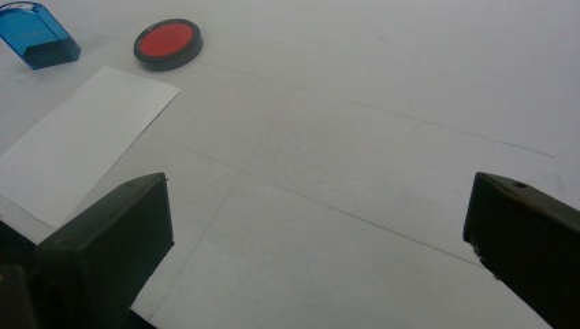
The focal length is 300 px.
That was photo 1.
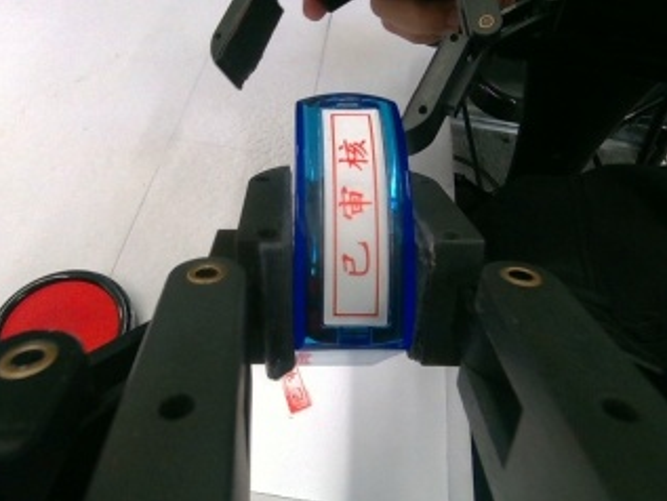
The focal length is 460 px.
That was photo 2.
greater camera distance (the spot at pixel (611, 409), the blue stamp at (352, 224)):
The blue stamp at (352, 224)
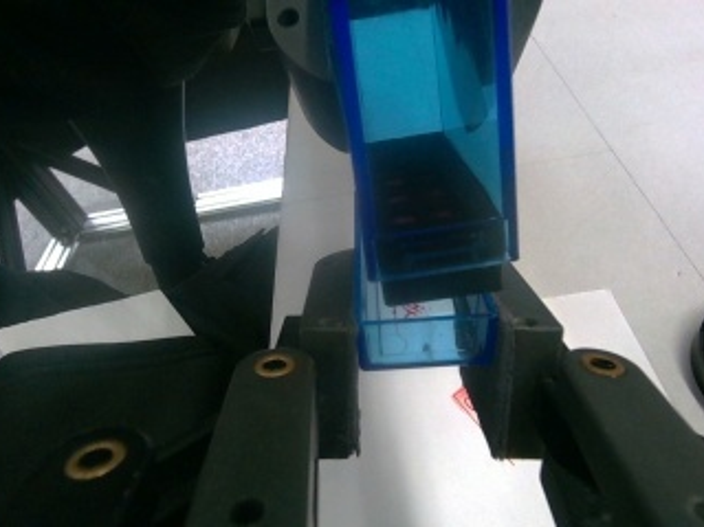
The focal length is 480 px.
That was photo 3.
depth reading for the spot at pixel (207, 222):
1.268 m
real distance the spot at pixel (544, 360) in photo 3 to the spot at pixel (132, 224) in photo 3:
0.461 m
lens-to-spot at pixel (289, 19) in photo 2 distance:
0.408 m
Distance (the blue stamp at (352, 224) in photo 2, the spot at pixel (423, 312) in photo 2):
0.023 m
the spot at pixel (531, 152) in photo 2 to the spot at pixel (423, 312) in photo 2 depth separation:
0.329 m
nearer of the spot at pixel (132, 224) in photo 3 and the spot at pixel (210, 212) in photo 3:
The spot at pixel (132, 224) in photo 3
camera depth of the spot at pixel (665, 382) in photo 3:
0.180 m
